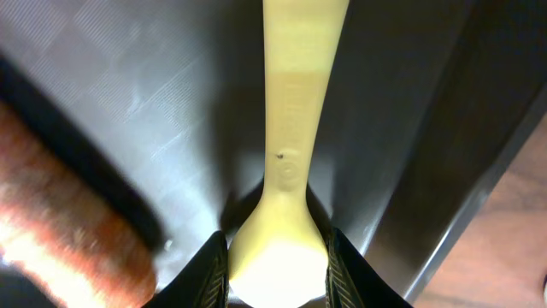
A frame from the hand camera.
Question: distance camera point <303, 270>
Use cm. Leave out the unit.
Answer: 9.1

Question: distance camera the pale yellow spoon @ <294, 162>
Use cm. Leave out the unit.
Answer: 7.7

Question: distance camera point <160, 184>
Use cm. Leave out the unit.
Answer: 9.0

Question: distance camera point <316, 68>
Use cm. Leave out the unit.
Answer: 6.5

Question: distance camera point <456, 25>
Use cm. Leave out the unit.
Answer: 6.5

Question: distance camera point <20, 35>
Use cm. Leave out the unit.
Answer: 6.9

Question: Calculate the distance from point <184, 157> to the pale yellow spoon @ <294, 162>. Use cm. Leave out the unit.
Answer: 3.4

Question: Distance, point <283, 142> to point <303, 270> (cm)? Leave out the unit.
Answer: 4.5

